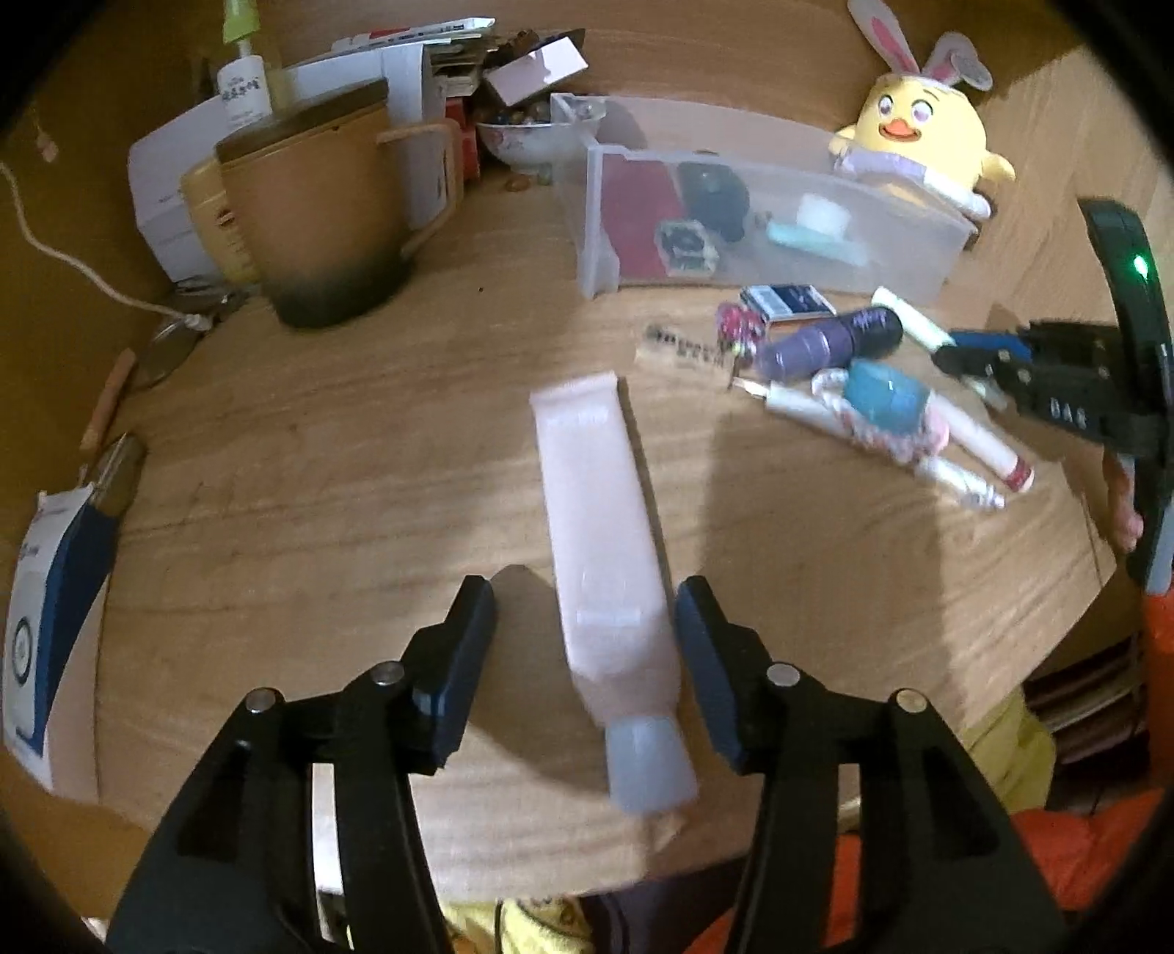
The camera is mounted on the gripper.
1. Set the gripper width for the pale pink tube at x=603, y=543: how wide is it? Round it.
3cm.
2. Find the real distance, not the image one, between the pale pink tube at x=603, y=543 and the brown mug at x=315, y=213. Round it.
18cm.
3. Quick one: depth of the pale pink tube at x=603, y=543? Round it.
13cm.
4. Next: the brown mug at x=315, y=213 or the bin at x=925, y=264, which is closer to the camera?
The brown mug.
